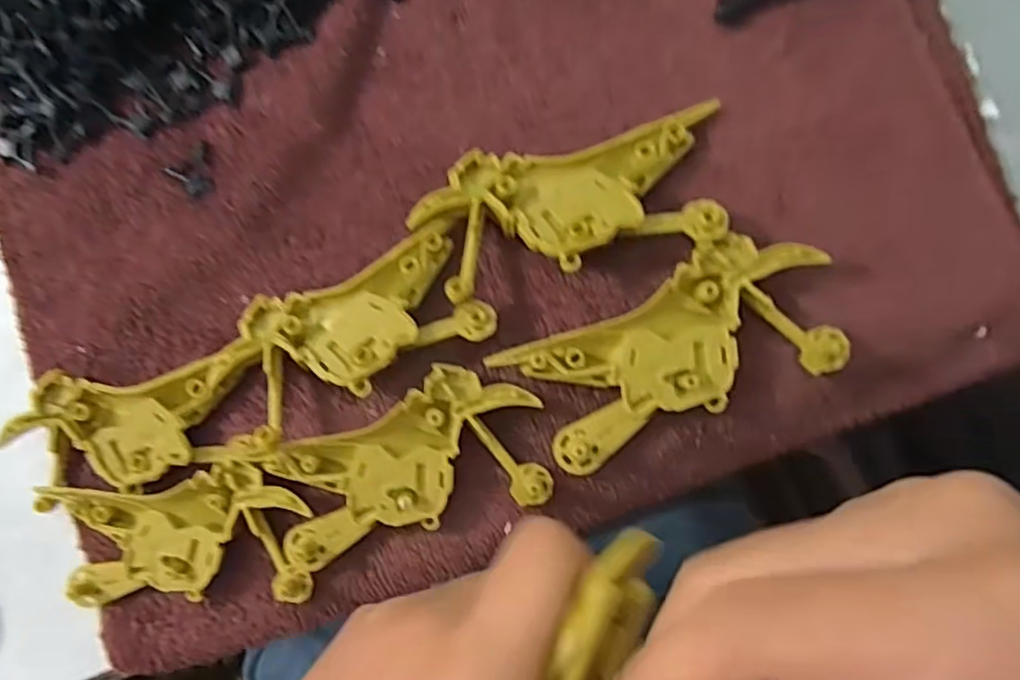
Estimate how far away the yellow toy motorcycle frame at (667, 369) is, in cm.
21.7
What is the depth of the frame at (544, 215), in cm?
22.1
